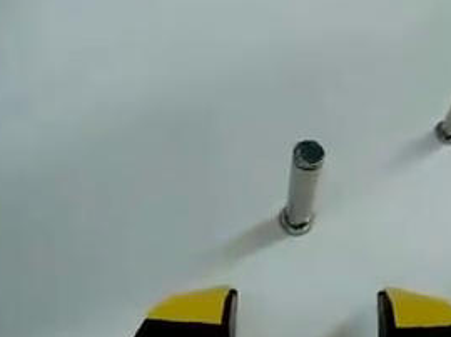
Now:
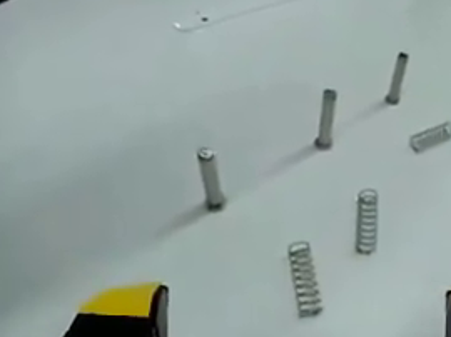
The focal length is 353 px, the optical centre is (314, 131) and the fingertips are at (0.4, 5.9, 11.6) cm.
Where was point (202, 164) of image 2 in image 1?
[299, 171]
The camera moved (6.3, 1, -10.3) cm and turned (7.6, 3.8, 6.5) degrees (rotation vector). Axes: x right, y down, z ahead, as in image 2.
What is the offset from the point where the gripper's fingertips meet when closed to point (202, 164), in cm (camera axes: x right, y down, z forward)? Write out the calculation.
In image 1: (299, 171)
Lens distortion: small
Corrected for the turn = (299, 171) rotated by (-7.6, -3.8, -6.5) degrees = (282, 223)
Parallax in x = 282 − 202 = 80 px
Pixels from centre = 282 − 314 = -32 px
Depth = (focal length × move right − pixels from centre × move ahead) ÷ parallax = (353 × 6.3 − (-32) × (-10.3)) ÷ 80 = (2223.9 − 329.6) ÷ 80 = 1894.3 ÷ 80 = 23.7 cm
Right of the camera ≈ -7.7 cm
Down from the camera ≈ 2.3 cm
Offset = (right, down, depth) − fingertips = (-7.7, 2.3, 23.7) − (0.4, 5.9, 11.6) = (-8.1, -3.6, 12.1) cm
Would closing now pinch that exact spot? no
